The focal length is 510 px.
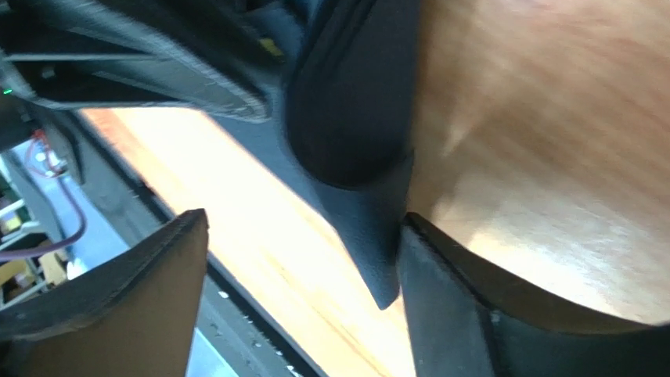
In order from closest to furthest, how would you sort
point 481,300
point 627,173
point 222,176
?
1. point 481,300
2. point 627,173
3. point 222,176

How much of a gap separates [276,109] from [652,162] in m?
0.119

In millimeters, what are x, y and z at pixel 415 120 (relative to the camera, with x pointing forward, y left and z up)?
(150, -23, 20)

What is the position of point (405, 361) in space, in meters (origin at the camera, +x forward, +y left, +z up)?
(0.235, -0.032, -0.078)

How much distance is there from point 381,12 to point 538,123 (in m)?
0.046

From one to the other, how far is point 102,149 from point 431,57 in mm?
366

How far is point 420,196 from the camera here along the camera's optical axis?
16.7 centimetres

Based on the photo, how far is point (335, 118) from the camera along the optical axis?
140 millimetres

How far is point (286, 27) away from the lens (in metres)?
0.158

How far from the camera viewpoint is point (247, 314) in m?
0.365

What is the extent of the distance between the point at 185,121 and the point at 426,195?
15.3 centimetres

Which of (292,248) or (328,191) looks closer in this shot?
(328,191)

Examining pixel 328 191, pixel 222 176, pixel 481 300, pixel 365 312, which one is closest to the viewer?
pixel 481 300

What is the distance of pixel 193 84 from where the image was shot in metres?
0.156

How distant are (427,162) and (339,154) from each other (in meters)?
0.029

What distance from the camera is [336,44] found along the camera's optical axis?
0.423 feet

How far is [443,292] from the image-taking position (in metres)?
0.099

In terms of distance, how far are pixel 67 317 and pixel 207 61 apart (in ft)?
0.306

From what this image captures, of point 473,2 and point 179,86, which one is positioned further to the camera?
point 179,86

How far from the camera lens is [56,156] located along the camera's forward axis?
50.2cm

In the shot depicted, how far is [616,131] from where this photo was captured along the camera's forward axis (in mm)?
111

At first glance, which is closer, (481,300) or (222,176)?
(481,300)

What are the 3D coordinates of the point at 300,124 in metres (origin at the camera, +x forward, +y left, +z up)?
(0.138, 0.010, 0.018)
